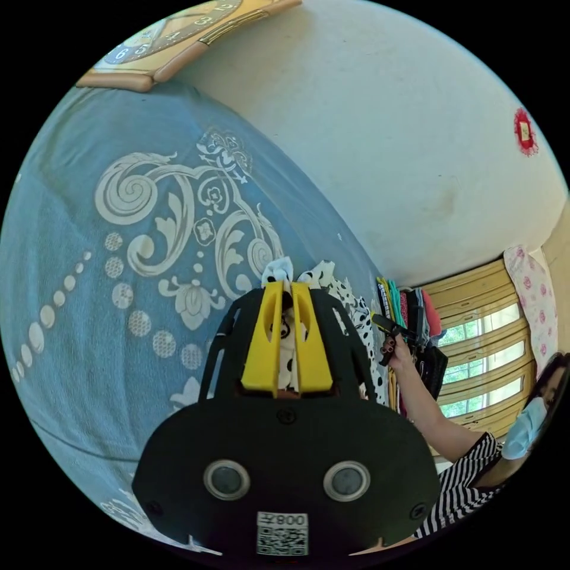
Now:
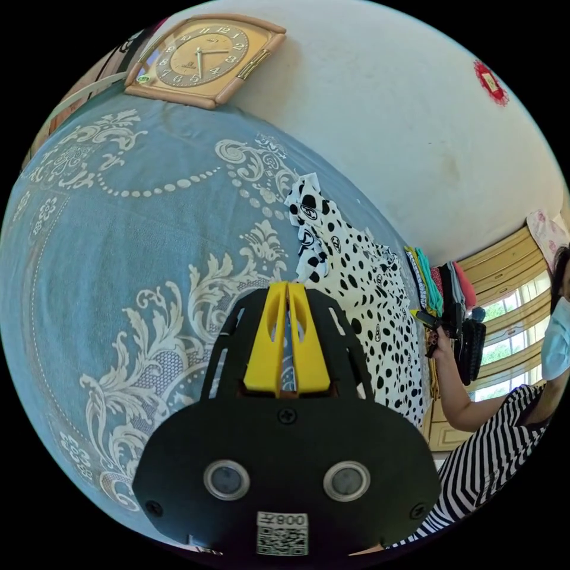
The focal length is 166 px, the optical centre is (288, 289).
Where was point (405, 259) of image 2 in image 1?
[376, 290]
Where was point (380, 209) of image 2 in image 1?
[359, 236]
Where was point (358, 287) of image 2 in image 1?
hidden
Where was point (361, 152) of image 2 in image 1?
[354, 172]
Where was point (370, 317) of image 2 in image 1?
hidden
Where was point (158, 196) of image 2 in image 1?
out of view
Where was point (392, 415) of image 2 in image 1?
on the gripper
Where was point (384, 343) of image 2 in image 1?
hidden
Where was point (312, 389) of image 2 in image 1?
on the gripper
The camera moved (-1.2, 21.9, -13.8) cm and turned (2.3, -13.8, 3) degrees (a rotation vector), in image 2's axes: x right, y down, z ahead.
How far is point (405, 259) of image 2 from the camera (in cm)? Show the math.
Match in image 1: (376, 290)
Lens distortion: too large to triangulate
Depth ~ 91.9 cm
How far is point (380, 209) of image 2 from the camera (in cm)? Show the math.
Match in image 1: (359, 236)
Lens distortion: too large to triangulate
Depth ~ 88.3 cm
